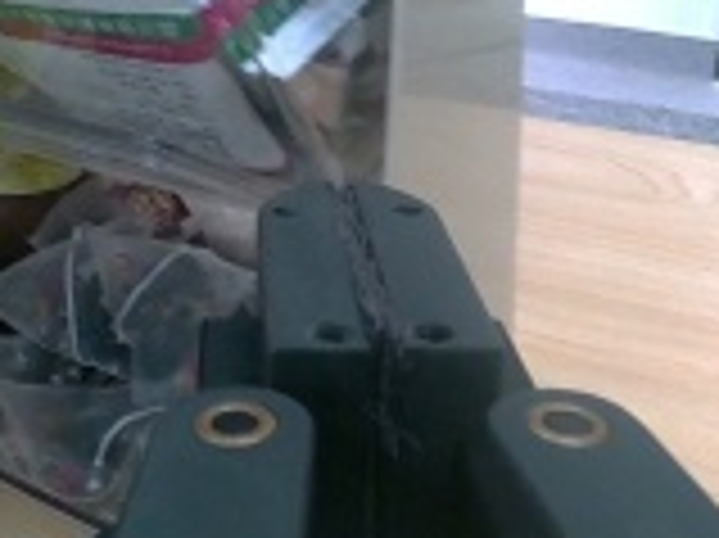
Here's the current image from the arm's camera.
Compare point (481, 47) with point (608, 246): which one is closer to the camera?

point (481, 47)

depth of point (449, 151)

0.262 meters

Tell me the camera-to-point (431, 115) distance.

0.245 meters

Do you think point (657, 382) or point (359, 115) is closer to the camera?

point (359, 115)

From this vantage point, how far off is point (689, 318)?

0.389 meters

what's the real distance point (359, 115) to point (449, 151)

0.044 meters

